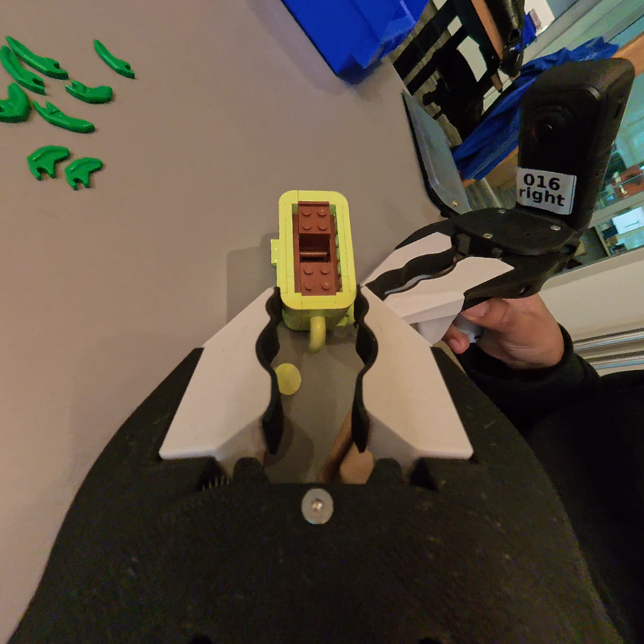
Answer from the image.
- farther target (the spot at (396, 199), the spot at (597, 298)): The spot at (597, 298)
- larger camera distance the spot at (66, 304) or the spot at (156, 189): The spot at (156, 189)
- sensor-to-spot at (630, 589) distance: 148mm
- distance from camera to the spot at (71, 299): 103mm
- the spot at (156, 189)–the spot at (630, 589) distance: 332mm
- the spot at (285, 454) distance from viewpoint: 138mm
